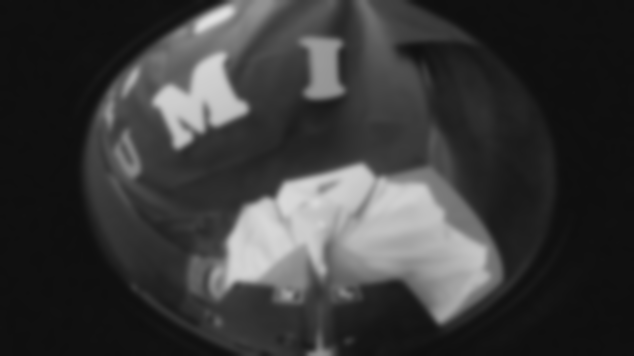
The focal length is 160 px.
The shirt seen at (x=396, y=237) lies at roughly 13.0 centimetres from the camera.
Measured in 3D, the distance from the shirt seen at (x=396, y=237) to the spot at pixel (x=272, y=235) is 14.4 centimetres.
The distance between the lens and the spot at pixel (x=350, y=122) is 57.3 centimetres.
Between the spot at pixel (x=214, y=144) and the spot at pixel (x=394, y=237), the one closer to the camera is the spot at pixel (x=394, y=237).
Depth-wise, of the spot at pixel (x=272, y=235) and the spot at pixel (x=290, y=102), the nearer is the spot at pixel (x=272, y=235).
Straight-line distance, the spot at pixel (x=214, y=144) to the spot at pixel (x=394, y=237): 63.1 centimetres.
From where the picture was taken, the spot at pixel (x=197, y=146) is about 46.5 centimetres away.
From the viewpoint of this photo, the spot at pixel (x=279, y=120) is 50.8 centimetres away.
